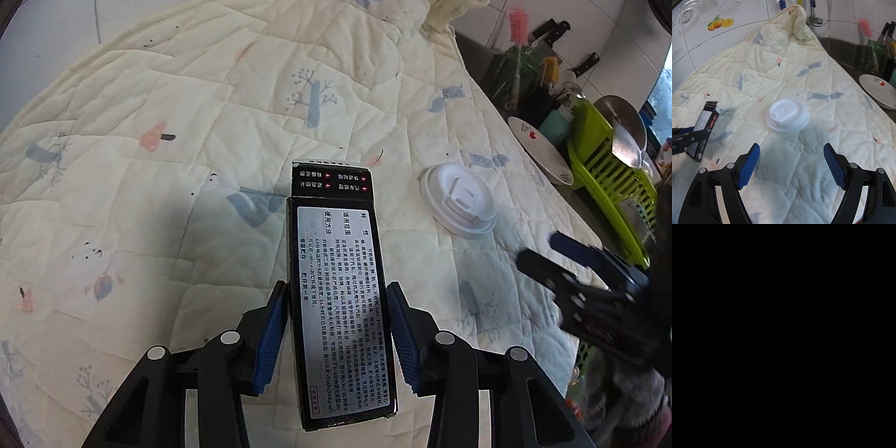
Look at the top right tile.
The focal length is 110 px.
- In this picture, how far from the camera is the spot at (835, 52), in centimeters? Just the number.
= 43.9
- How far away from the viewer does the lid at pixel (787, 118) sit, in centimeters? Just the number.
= 20.1
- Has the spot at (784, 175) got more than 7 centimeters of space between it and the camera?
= Yes.
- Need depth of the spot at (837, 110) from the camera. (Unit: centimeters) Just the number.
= 21.2
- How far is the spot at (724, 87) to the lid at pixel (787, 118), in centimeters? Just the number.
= 24.3
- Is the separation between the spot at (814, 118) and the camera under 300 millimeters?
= Yes.
